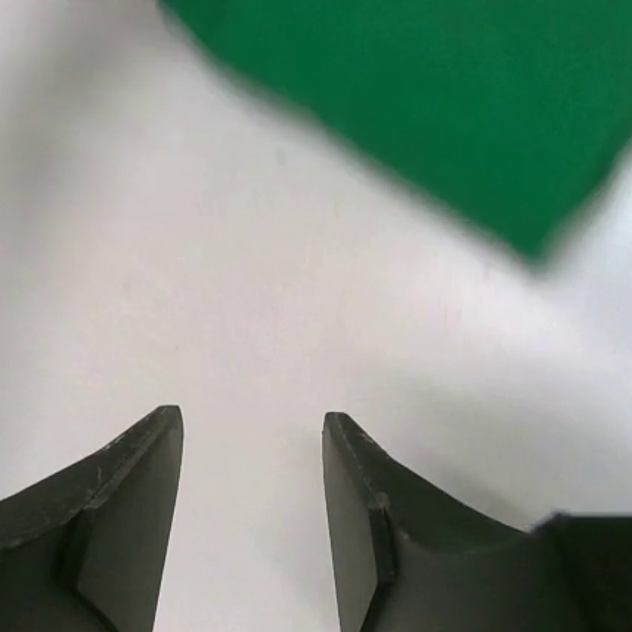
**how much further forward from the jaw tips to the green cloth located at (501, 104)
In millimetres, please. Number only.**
150

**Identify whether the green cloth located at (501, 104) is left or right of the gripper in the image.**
right

